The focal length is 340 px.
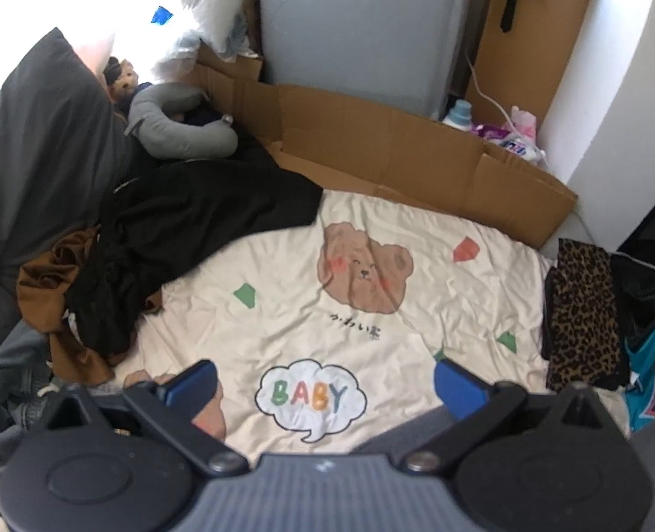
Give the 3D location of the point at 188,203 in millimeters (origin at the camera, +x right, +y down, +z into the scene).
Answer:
(-270, -125, 604)

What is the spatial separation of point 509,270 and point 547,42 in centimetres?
57.7

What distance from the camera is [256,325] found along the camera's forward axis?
1.876 ft

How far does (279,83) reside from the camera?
658mm

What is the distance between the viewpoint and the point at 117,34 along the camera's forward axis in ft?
1.640

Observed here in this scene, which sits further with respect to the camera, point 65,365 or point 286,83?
point 286,83

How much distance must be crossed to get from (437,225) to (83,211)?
76.7 centimetres

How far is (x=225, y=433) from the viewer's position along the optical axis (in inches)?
18.18

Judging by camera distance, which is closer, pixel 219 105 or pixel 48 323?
pixel 48 323

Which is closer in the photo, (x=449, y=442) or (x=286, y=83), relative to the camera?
(x=449, y=442)

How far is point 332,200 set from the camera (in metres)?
0.739

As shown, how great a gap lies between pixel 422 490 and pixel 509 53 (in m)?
0.893

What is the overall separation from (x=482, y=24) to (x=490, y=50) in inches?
2.82

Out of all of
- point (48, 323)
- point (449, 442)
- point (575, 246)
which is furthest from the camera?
point (575, 246)

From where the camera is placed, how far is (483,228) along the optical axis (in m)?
0.711

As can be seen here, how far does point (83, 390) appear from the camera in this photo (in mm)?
73

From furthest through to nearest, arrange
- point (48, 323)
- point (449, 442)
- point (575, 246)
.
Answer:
1. point (575, 246)
2. point (48, 323)
3. point (449, 442)

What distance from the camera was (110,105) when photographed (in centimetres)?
54.7

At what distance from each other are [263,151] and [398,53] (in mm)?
371

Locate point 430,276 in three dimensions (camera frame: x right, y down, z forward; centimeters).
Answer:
(20.7, 2.0, 64.6)

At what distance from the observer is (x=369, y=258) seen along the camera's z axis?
2.140 feet

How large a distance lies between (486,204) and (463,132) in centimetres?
17.2

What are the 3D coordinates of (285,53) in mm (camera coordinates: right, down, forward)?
(-90, -463, 613)
